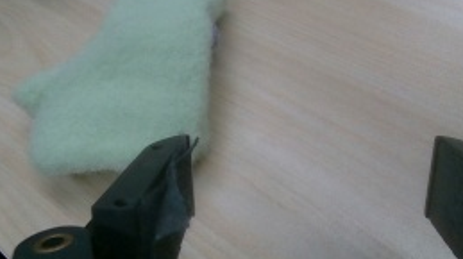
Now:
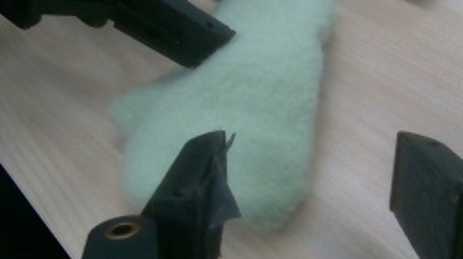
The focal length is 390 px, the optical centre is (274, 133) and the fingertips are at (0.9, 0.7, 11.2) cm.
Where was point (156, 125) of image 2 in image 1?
[59, 100]
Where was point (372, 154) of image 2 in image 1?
[269, 112]
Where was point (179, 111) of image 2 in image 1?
[81, 85]
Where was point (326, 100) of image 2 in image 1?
[226, 70]
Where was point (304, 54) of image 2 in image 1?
[194, 24]
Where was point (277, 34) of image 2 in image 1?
[172, 10]
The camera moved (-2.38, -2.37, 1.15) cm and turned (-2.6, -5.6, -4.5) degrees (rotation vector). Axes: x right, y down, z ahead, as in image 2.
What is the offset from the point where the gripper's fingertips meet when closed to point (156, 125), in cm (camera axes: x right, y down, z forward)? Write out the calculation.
Match in image 1: (59, 100)
Lens distortion: small
With the camera's turn undone = (59, 100) rotated by (2.6, 5.6, 4.5) degrees = (109, 69)
Parallax in y = 69 - 125 = -56 px
Pixels from centre = 69 - 133 = -64 px
Depth = (focal length * move down - pixels from centre * move ahead) / parallax = (390 * (-2.37) - (-64) * 1.15) / (-56) = (-924.3 - (-73.6)) / (-56) = -850.7 / (-56) = 15.2 cm
Right of the camera = (x - centre x) * depth / focal length = (156 - 274) * 15.2 / 390 = -4.6 cm
Down from the camera = (y - centre y) * depth / focal length = (125 - 133) * 15.2 / 390 = -0.3 cm
From the fingertips = (right, down, depth) - fingertips = (-4.6, -0.3, 15.2) - (0.9, 0.7, 11.2) = (-5.5, -1.0, 4.0) cm
Is that point where the fingertips would close? no
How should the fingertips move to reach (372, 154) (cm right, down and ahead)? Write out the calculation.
Match in image 1: (269, 112)
Lens distortion: small
With the camera's turn undone = (269, 112) rotated by (2.6, 5.6, 4.5) degrees = (310, 95)
Parallax in x = 310 - 372 = -62 px
Pixels from centre = 310 - 274 = 36 px
Depth = (focal length * move right - pixels from centre * move ahead) / parallax = (390 * (-2.38) - 36 * 1.15) / (-62) = (-928.2 - 41.4) / (-62) = -969.6 / (-62) = 15.6 cm
Right of the camera = (x - centre x) * depth / focal length = (372 - 274) * 15.6 / 390 = 3.9 cm
Down from the camera = (y - centre y) * depth / focal length = (154 - 133) * 15.6 / 390 = 0.8 cm
From the fingertips = (right, down, depth) - fingertips = (3.9, 0.8, 15.6) - (0.9, 0.7, 11.2) = (3.0, 0.1, 4.4) cm
Is that point where the fingertips would close? no
